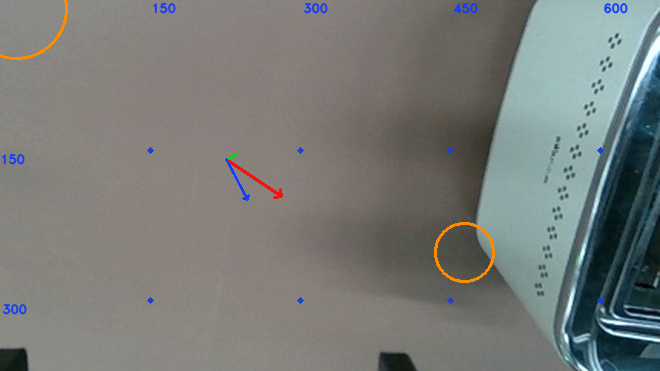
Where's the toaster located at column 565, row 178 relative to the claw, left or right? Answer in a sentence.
In the photo, the toaster located at column 565, row 178 is found to the right of the gripper.
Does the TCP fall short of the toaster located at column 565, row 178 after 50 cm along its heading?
no
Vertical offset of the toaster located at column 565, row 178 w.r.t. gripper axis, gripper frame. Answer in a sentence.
The TCP, moving up or down in the tool frame to center on the toaster located at column 565, row 178, needs to go 1.9 cm up.
